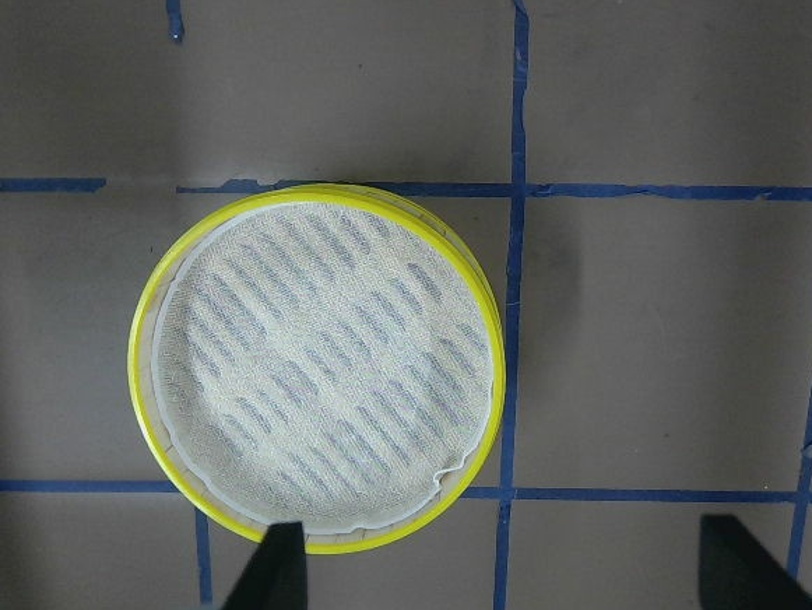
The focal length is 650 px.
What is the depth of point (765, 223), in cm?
47.2
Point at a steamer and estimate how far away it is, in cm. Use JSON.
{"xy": [322, 382], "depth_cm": 40.9}
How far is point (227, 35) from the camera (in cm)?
45.2
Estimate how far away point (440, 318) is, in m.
0.40
